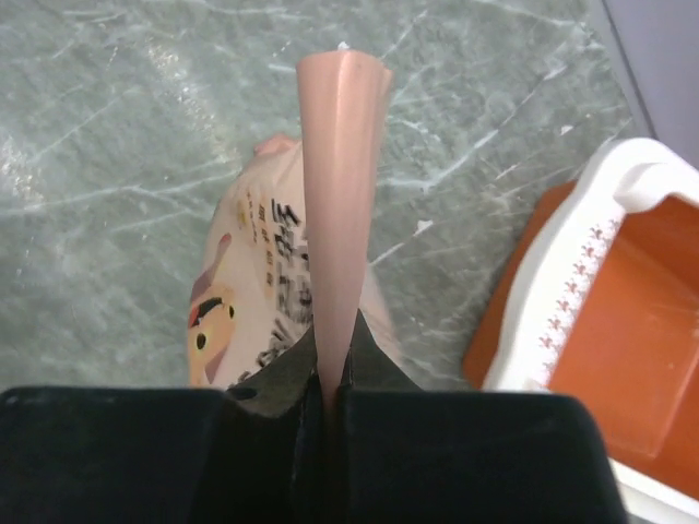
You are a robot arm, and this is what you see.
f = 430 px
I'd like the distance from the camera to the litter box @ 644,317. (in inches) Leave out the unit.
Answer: 19.9
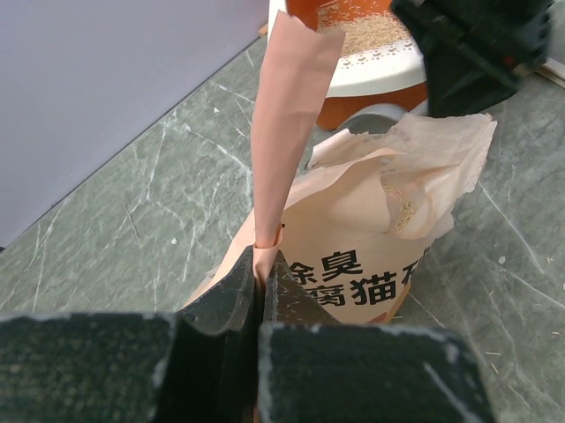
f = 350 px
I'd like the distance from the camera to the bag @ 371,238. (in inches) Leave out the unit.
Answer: 6.9
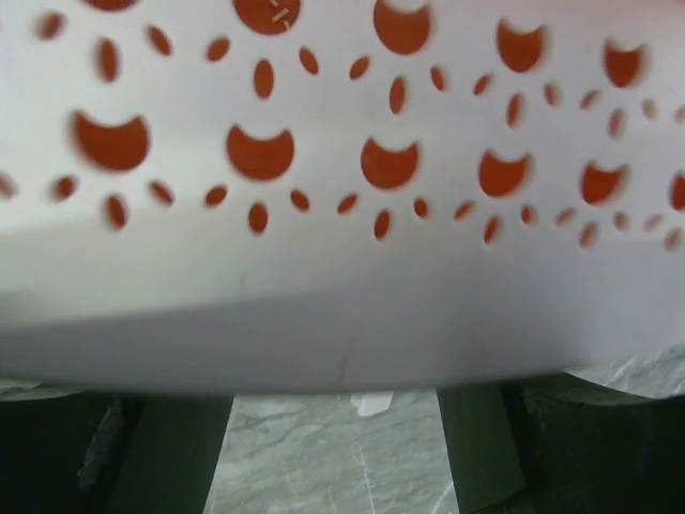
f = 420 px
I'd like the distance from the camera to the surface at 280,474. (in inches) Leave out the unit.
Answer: 9.1
